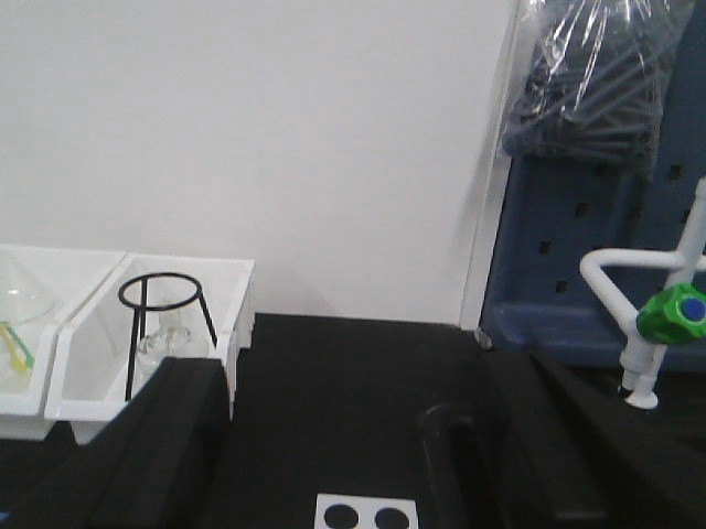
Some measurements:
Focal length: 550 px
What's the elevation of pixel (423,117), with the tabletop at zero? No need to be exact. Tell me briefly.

Its height is 0.29 m.

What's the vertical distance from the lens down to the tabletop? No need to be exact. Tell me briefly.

The camera is at 0.41 m.

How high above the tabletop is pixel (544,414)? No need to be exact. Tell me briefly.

It's 0.35 m up.

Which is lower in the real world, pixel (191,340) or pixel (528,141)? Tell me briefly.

Pixel (191,340) is lower.

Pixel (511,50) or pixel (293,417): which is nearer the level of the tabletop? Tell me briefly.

It's pixel (293,417).

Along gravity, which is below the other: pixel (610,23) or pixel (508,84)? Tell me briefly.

It's pixel (508,84).

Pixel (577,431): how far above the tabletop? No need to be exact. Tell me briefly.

Its height is 0.35 m.

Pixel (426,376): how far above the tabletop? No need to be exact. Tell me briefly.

It's 0.00 m up.

